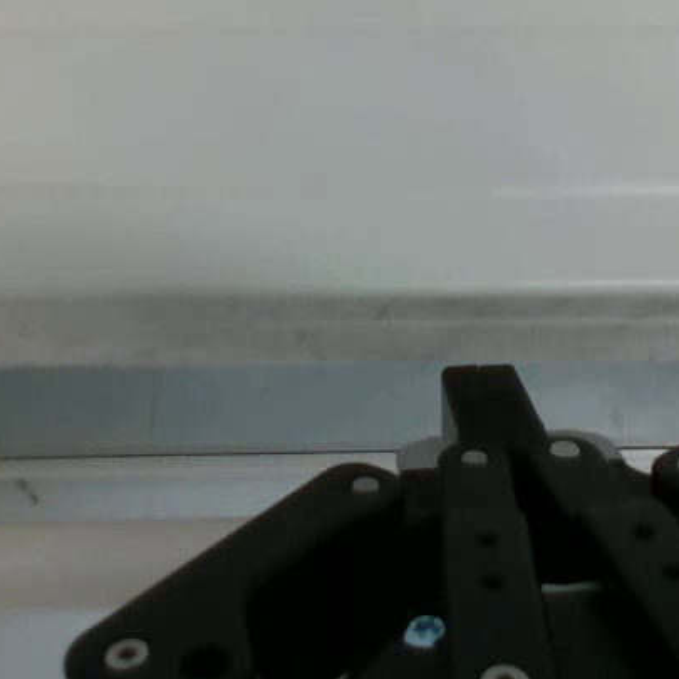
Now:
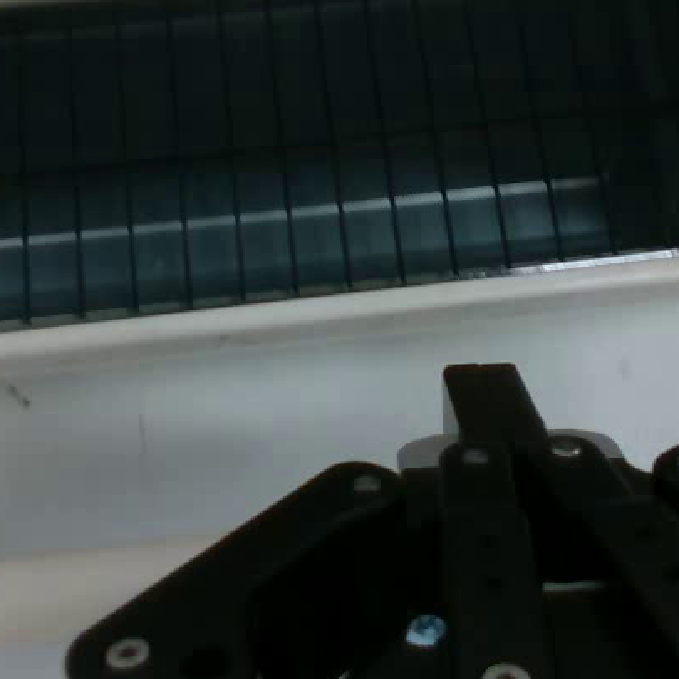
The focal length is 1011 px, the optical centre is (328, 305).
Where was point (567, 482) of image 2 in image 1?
on the gripper
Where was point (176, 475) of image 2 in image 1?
hidden
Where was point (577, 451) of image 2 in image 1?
on the gripper
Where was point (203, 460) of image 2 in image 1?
hidden
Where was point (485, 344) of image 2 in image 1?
hidden
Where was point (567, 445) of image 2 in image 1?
on the gripper
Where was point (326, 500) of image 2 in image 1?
on the gripper
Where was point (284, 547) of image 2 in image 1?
on the gripper
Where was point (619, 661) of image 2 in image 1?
on the gripper
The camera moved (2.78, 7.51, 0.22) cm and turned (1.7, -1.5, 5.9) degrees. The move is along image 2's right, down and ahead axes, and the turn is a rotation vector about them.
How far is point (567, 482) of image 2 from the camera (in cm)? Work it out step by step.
Same point in image 1: it moves with the camera, so can't triangulate
Estimated depth ≈ 14.0 cm
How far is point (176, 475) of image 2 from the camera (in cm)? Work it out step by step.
Same point in image 1: hidden, so can't triangulate
Estimated depth ≈ 45.6 cm
